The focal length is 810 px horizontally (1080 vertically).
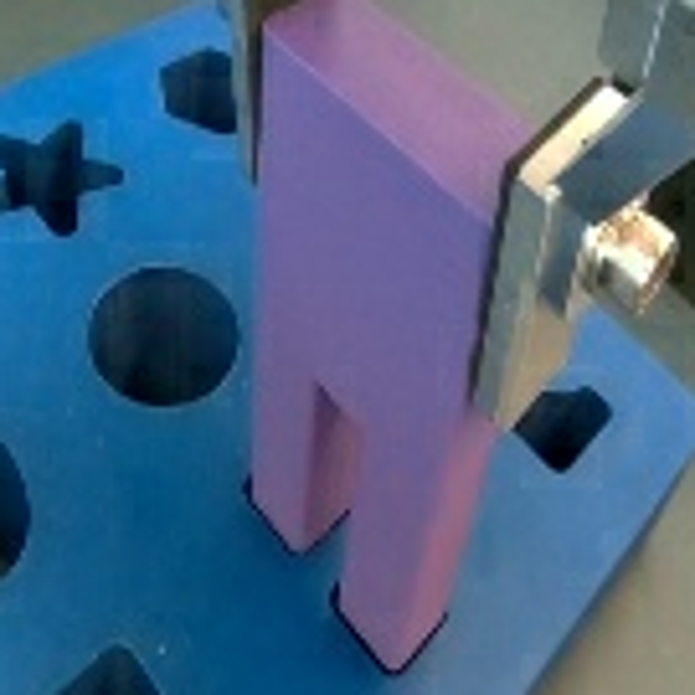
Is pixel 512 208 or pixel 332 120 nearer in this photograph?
pixel 512 208

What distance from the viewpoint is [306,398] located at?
17.5cm

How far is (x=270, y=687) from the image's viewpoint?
180mm

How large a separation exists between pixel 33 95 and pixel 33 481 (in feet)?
0.416

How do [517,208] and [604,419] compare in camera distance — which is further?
[604,419]

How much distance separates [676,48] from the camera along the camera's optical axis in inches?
3.71

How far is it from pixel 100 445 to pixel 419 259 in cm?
11.1

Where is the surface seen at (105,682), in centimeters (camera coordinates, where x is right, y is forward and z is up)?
(-5.7, 18.4, -5.9)

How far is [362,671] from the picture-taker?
0.608ft

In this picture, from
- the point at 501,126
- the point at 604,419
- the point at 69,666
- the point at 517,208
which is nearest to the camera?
the point at 517,208

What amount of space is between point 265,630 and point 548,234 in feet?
0.358

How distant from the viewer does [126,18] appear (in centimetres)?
41.0

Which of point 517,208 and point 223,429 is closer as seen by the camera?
point 517,208

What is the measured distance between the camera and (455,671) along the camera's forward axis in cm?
18.9

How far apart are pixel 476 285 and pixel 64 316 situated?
145mm

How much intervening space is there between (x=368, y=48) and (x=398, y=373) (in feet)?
0.141

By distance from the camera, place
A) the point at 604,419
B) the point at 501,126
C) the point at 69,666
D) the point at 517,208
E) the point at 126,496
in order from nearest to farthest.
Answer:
1. the point at 517,208
2. the point at 501,126
3. the point at 69,666
4. the point at 126,496
5. the point at 604,419

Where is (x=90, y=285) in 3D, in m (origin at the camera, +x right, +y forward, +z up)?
(-0.076, 0.238, 0.014)

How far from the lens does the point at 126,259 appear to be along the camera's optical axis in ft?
0.807

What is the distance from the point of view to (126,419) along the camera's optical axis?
213 mm

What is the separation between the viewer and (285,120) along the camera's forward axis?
14.6 centimetres

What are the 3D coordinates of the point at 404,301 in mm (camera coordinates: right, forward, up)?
(10, 139, 6)

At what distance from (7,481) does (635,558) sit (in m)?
0.204
